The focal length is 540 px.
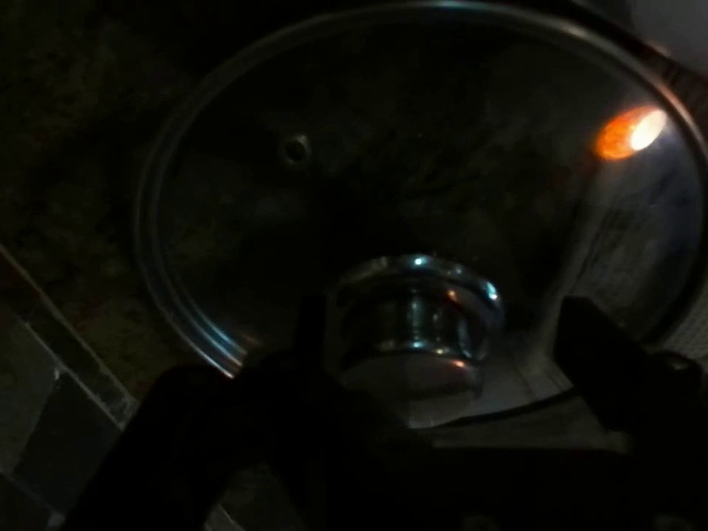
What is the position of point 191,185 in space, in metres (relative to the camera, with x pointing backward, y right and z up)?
(-0.179, -0.054, 0.027)

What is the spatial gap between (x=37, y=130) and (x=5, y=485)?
0.13 m

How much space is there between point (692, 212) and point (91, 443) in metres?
0.26

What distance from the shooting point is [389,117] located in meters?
0.16

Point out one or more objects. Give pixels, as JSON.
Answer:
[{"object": "round glass lid", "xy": [428, 199]}]

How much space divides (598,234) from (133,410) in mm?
233

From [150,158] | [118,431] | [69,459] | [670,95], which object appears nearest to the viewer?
[670,95]

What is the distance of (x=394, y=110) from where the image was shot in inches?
6.20

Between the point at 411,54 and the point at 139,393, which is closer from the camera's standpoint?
the point at 411,54

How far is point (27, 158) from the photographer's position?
0.577ft

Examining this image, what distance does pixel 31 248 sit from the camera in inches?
8.04

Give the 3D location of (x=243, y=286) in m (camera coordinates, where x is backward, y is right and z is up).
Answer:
(-0.210, -0.043, -0.008)

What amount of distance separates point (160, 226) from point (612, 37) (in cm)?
15.1

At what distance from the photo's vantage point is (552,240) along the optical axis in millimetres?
189

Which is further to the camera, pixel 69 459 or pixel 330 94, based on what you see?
pixel 69 459

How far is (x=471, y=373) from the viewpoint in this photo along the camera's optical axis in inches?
6.51

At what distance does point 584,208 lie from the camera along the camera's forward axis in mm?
179

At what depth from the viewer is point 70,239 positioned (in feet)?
0.66
